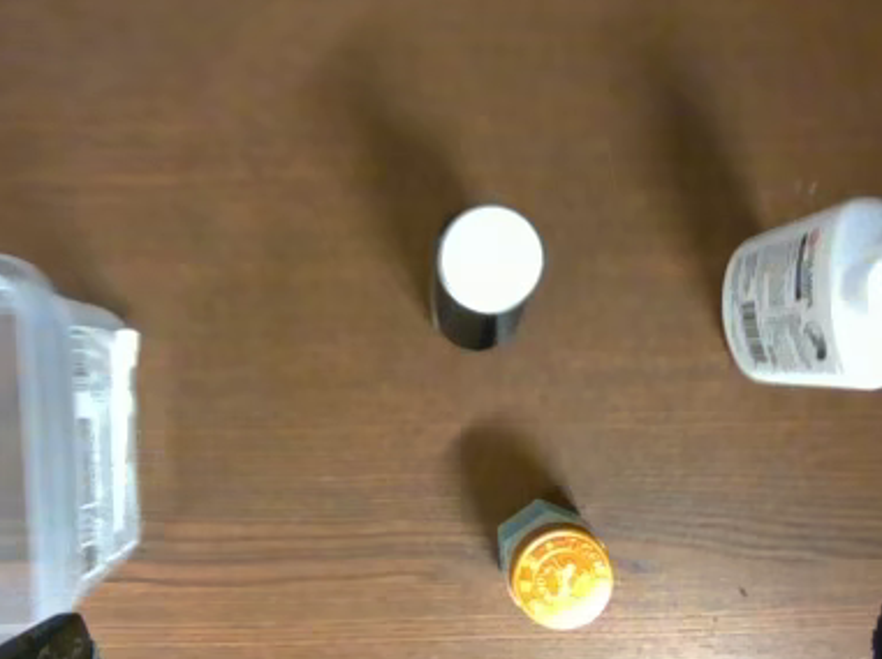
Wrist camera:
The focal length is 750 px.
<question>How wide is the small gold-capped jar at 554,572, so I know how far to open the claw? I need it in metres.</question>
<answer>~0.053 metres</answer>
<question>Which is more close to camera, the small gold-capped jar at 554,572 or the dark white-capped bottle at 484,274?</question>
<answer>the dark white-capped bottle</answer>
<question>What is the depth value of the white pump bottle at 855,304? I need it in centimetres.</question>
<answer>~23.5 centimetres</answer>
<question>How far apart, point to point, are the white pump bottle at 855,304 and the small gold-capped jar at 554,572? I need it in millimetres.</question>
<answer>~140 millimetres</answer>
